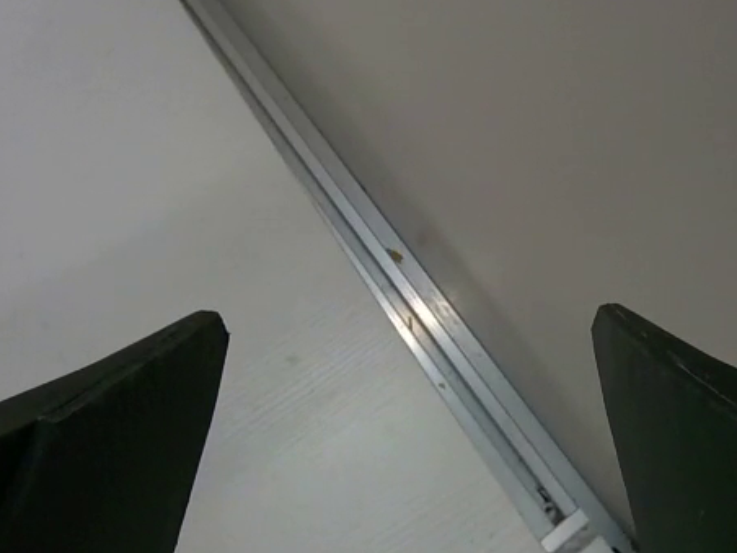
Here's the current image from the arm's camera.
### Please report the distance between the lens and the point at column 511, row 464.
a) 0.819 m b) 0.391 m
b)

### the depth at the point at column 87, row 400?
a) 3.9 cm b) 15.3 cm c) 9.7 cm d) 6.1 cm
c)

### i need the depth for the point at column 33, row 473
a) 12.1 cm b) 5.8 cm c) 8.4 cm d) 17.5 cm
c)

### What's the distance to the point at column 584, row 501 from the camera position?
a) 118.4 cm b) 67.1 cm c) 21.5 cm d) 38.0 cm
d)

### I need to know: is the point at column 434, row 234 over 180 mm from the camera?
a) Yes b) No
a)

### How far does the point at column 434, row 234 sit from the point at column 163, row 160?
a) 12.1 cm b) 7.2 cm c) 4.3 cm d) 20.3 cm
d)

